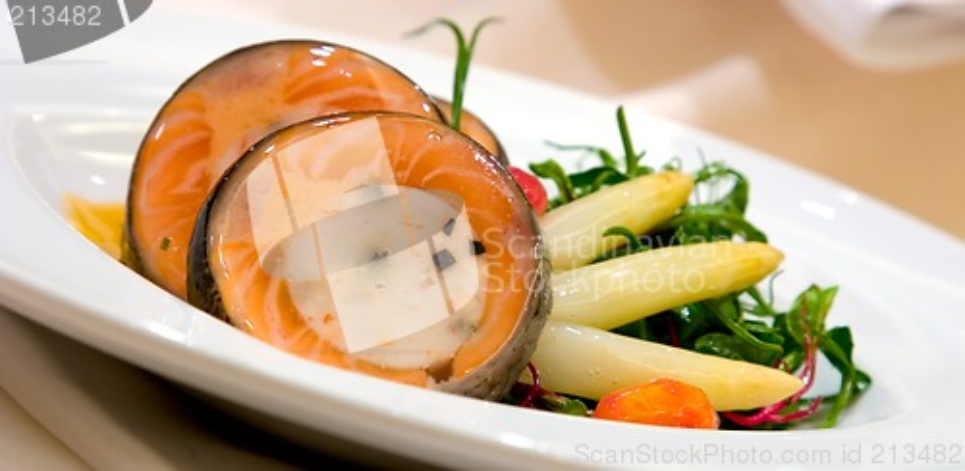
- width across the salmon roulade slice at [377, 251]: 6.8 cm
- distance camera to the white asparagus spear at [647, 363]: 41.1 cm
- measured depth of the salmon roulade slice at [377, 251]: 36.6 cm
